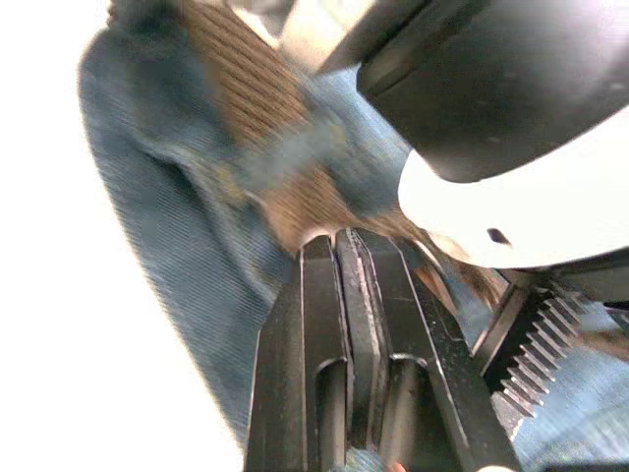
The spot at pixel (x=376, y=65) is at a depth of 2.5 in.
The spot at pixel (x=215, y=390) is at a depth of 4.5 in.
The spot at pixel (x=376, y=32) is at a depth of 2.4 in.
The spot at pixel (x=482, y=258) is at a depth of 3.0 in.
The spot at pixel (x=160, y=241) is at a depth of 5.1 in.
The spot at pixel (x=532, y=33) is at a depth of 2.4 in.
